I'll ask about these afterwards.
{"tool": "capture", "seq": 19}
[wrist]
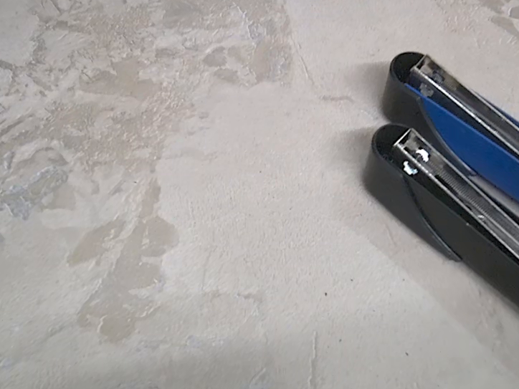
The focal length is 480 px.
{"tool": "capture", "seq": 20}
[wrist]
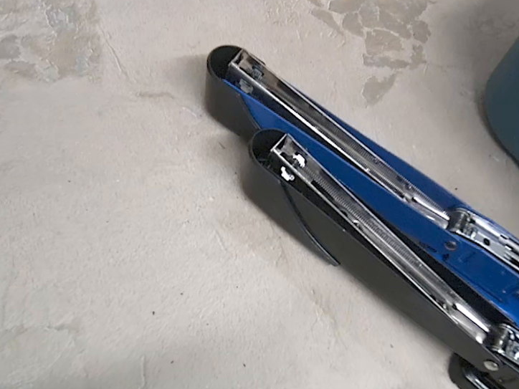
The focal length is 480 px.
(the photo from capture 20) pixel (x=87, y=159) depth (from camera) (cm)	22.8
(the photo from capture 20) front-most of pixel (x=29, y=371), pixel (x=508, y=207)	pixel (x=29, y=371)
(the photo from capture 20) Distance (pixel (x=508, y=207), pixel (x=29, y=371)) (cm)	26.5
